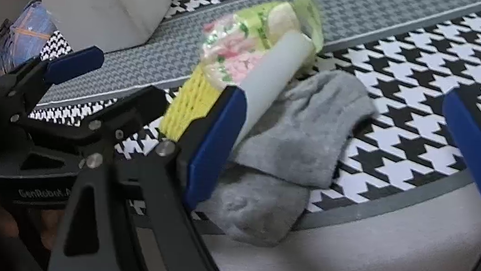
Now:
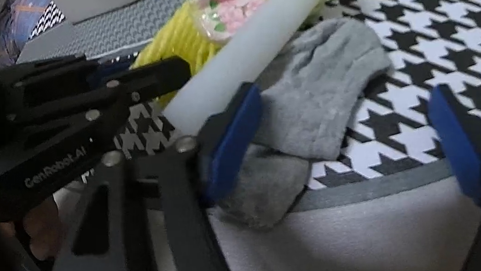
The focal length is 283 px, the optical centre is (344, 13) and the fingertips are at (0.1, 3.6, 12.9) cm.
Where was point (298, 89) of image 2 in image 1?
[296, 129]
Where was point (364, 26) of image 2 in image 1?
[353, 78]
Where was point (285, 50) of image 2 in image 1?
[283, 97]
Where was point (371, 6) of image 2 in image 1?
[360, 58]
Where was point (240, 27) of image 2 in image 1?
[243, 78]
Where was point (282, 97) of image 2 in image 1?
[284, 135]
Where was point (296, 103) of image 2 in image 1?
[296, 141]
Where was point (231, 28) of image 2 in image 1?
[236, 79]
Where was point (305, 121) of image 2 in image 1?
[304, 156]
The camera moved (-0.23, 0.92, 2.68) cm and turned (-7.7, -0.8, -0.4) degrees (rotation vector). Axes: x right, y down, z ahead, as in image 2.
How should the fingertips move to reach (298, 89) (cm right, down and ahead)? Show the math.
Match in image 1: (296, 129)
Lens distortion: small
With the camera's turn undone = (296, 129) rotated by (7.7, 0.8, 0.4) degrees = (301, 86)
Disparity in x = 301 − 298 = 3 px, too small to triangulate
Depth ≈ 12.7 cm
Right of the camera ≈ -2.2 cm
Down from the camera ≈ 3.5 cm
Offset = (right, down, depth) − fingertips = (-2.2, 3.5, 12.7) − (0.1, 3.6, 12.9) = (-2.3, -0.1, -0.2) cm
Would the fingertips close on that exact spot? maybe
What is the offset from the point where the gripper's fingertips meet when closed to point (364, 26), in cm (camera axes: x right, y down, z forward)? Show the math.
Match in image 1: (353, 78)
Lens distortion: small
With the camera's turn undone = (353, 78) rotated by (7.7, 0.8, 0.4) degrees = (356, 39)
Disparity in y = 39 − 26 = 13 px
Pixels from centre = 39 − 13 = 26 px
Depth = (focal length × move down − pixels from centre × move ahead) / disparity = (283 × 0.92 − 26 × 2.68) / 13 = (260.36 − 69.68) / 13 = 190.68 / 13 = 14.7 cm
Right of the camera = (x − centre x) × depth / focal length = (364 − 344) × 14.7 / 283 = 1.0 cm
Down from the camera = (y − centre y) × depth / focal length = (26 − 13) × 14.7 / 283 = 0.7 cm
Offset = (right, down, depth) − fingertips = (1.0, 0.7, 14.7) − (0.1, 3.6, 12.9) = (0.9, -2.9, 1.8) cm
Would the fingertips close on that exact spot? no
